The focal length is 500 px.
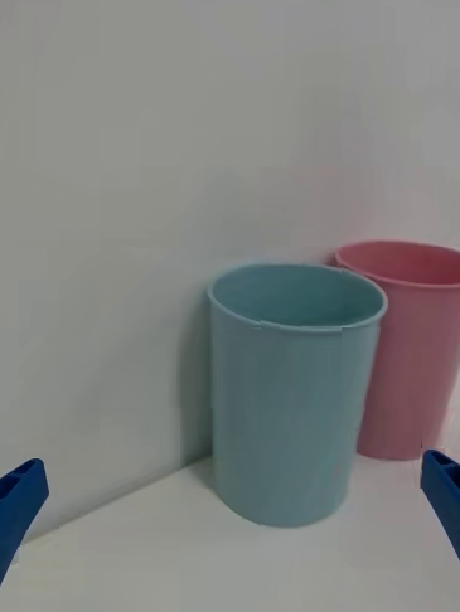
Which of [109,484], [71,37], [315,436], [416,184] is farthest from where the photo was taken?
[416,184]

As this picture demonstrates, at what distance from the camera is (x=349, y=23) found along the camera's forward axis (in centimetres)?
51.2

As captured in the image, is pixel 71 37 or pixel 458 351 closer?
pixel 71 37

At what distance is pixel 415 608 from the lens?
394 mm

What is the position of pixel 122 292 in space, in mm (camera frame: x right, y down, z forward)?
(-96, -12, 448)

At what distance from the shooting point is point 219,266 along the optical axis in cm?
50.4

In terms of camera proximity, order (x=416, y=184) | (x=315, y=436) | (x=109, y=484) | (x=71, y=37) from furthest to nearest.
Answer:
(x=416, y=184), (x=109, y=484), (x=315, y=436), (x=71, y=37)

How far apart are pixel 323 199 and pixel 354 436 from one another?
26.2 cm

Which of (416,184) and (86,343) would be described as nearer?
(86,343)

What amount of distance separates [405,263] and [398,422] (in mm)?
204

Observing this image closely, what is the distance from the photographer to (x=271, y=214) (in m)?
0.52

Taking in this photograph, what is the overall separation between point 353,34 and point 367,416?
1.333 feet

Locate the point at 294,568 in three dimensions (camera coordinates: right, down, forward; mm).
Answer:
(58, 238, 434)

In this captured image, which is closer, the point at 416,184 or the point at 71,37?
the point at 71,37

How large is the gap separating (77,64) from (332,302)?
320 mm

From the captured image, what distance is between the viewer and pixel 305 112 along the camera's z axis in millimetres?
510

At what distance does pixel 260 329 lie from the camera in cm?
39.7

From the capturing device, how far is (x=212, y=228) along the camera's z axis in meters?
0.48

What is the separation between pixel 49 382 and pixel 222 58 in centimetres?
32.0

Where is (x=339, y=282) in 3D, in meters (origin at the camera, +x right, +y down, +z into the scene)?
(0.114, -0.024, 0.515)

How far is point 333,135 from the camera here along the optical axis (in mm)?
541

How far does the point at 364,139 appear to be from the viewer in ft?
1.88

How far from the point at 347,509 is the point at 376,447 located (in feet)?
0.30
